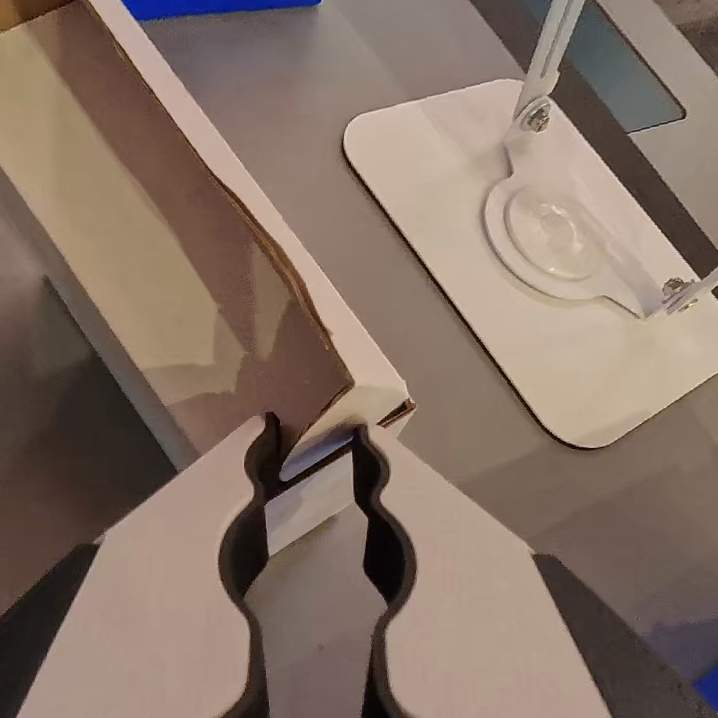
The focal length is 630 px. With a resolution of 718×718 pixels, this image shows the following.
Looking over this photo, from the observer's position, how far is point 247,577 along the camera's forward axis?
0.325 feet

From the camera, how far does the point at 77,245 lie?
166 millimetres

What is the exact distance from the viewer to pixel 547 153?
1.403 ft

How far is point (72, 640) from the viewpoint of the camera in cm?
7.1

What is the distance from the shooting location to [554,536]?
28.8 cm

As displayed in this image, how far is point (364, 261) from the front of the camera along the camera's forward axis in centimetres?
34.0

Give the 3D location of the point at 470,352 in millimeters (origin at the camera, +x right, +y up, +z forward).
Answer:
(54, -1, 332)

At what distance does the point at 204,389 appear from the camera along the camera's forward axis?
0.503ft

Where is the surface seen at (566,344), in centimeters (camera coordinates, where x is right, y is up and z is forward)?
(10.8, 0.2, 35.2)

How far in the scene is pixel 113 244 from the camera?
0.167 metres

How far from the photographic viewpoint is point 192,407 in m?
0.152
